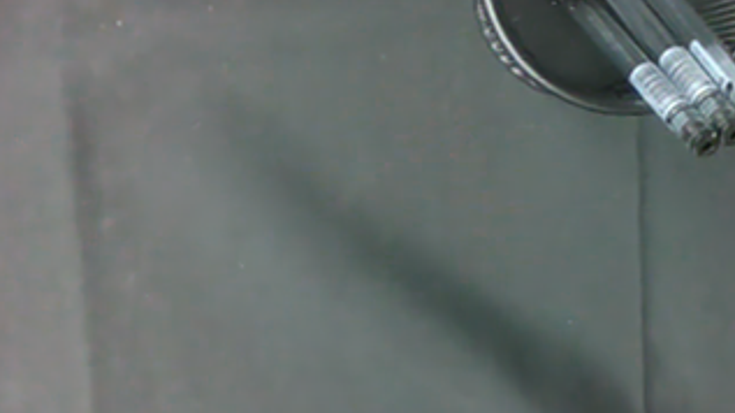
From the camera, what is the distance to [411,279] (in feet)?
1.314

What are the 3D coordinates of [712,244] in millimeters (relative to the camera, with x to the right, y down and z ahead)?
(132, 15, 392)

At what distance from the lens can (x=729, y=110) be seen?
0.899 ft

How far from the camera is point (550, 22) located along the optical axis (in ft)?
1.188

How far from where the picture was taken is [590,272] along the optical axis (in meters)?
0.396

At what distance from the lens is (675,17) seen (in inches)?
11.91

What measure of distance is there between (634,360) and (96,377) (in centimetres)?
20.4

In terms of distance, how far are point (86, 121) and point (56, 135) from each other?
0.040ft

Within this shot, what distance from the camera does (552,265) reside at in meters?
0.397

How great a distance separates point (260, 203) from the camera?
0.401 metres

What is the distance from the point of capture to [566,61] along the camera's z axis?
14.35 inches

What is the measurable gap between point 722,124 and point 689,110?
0.43 inches

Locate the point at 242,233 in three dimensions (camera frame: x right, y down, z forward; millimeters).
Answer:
(-47, 10, 403)

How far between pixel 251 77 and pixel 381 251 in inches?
3.20

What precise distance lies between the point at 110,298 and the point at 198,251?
37 mm

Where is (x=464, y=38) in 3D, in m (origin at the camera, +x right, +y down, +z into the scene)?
(0.036, -0.063, 0.390)

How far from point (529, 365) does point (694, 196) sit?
0.298ft

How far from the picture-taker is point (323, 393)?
1.336ft
